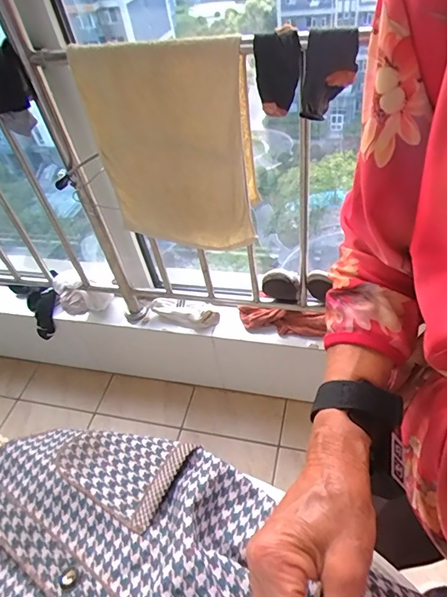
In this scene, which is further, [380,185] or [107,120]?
[107,120]

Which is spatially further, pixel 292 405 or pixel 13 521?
pixel 292 405

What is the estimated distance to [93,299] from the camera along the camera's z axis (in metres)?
1.224

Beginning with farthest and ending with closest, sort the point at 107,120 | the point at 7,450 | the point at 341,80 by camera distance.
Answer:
the point at 107,120 > the point at 341,80 > the point at 7,450

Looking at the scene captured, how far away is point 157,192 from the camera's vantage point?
87.9 cm

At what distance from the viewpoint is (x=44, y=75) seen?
77.8 cm

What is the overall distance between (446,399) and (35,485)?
1.309 ft

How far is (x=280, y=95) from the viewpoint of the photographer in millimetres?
679

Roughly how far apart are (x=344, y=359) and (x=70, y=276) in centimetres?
99.5

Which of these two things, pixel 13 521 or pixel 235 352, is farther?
pixel 235 352

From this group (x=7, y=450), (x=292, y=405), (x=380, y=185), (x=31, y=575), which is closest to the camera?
(x=380, y=185)

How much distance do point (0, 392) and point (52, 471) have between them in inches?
46.62

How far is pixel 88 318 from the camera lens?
4.276ft

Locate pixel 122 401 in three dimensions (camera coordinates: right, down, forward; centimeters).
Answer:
(-33.1, 33.7, 138.3)

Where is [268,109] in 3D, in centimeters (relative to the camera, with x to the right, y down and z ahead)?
(7.5, -31.3, 70.0)

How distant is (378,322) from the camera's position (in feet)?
1.097

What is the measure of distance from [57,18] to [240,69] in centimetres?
48.7

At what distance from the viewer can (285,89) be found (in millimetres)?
673

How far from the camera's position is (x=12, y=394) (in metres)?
1.449

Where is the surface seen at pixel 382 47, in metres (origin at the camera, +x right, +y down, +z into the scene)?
(0.085, -0.133, 0.225)

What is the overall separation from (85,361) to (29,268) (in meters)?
0.390

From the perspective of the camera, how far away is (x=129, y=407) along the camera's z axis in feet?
4.472

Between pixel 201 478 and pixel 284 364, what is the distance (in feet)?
2.655
